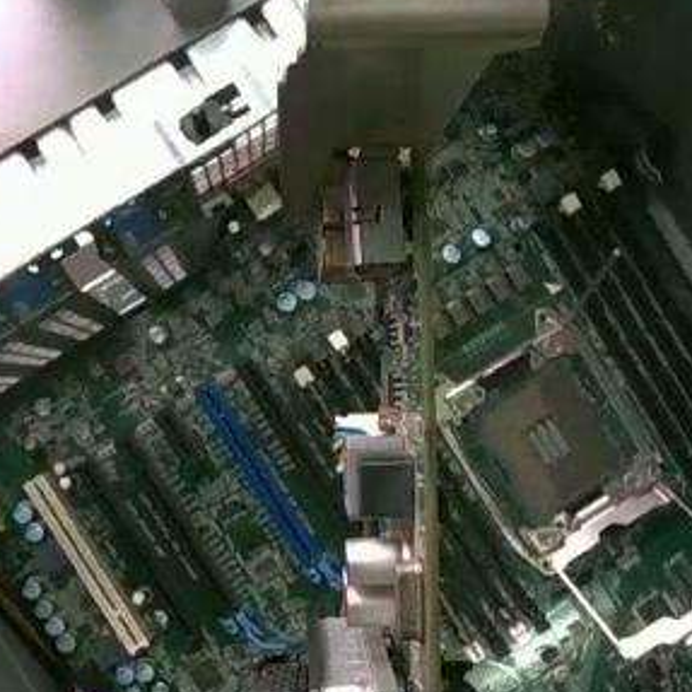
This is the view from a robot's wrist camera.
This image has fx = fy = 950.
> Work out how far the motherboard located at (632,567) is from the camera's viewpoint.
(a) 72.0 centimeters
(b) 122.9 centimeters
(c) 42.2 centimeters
c
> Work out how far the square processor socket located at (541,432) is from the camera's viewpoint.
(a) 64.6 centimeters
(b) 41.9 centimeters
b
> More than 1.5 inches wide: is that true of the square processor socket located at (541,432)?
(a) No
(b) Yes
b
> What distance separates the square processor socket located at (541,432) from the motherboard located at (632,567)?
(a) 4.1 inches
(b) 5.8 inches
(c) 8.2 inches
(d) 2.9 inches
d
